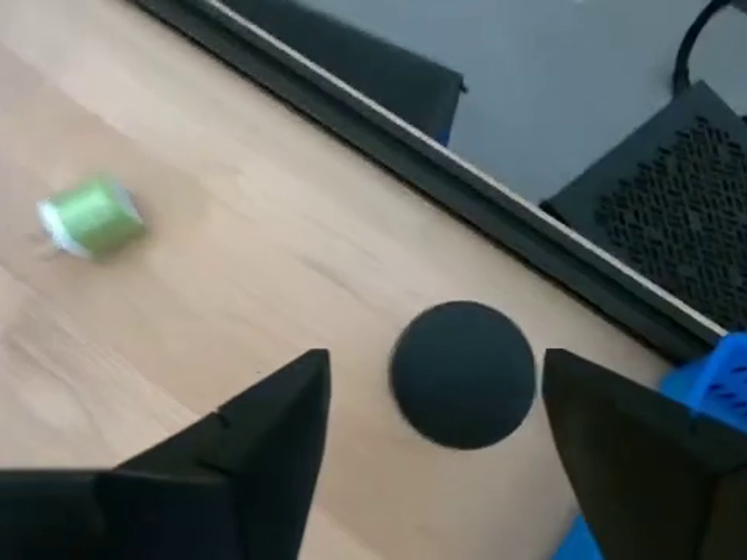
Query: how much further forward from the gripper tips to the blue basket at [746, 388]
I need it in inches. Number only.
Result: 3.9
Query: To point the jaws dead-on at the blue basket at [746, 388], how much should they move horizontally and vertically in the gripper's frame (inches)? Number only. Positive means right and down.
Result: (+5.9, +2.7)
